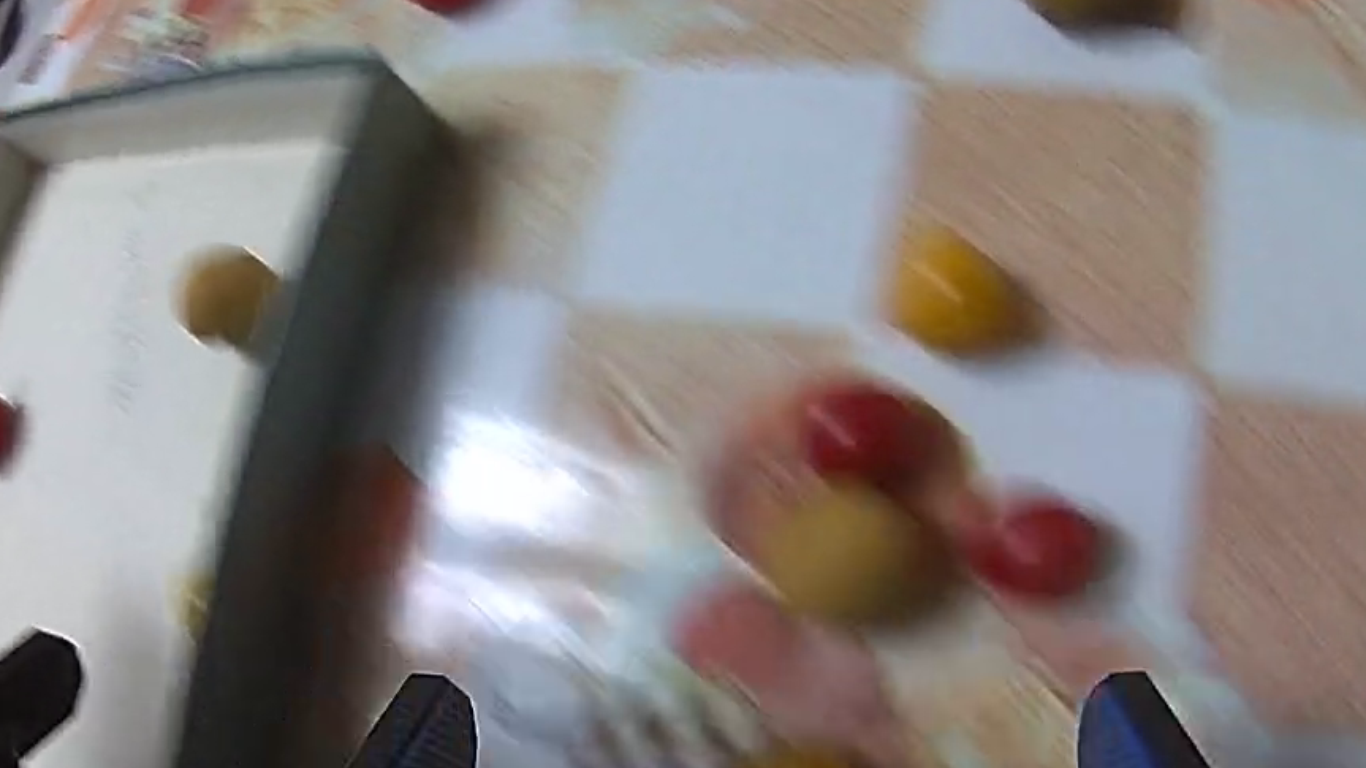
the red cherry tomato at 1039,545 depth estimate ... 6 in
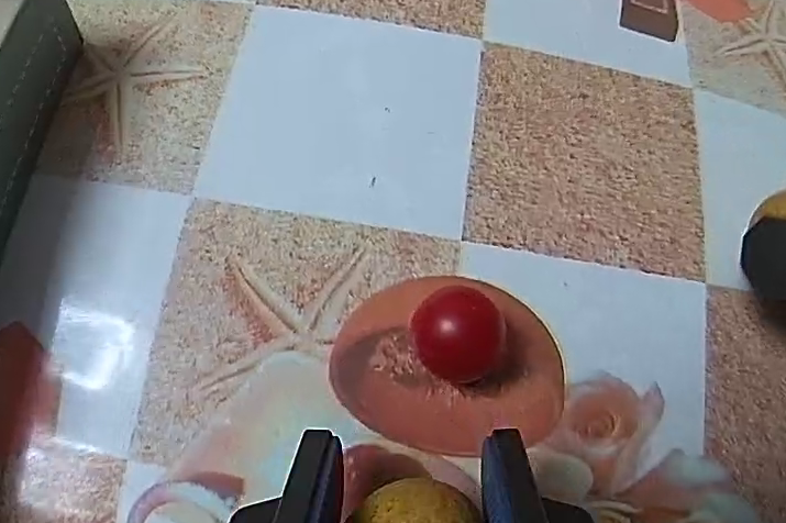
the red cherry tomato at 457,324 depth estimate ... 5 in
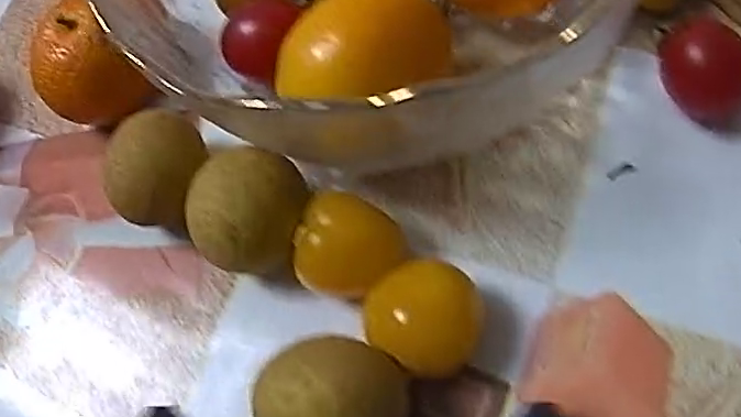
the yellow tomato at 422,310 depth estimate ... 5 in
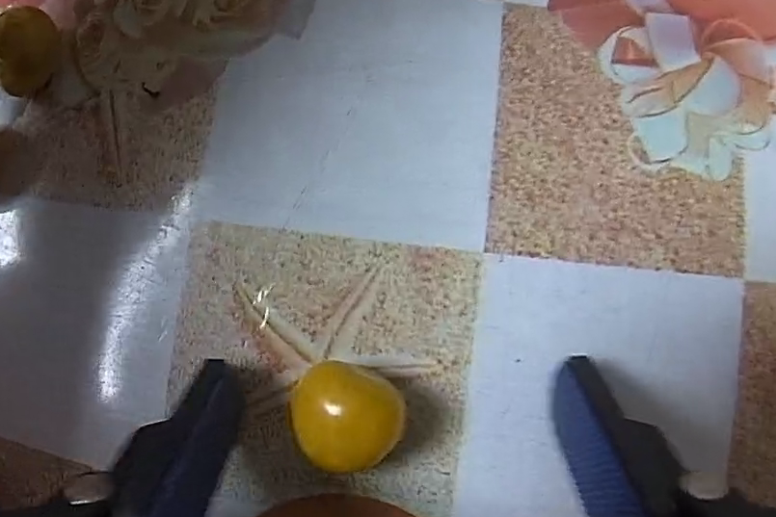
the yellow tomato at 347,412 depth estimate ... 4 in
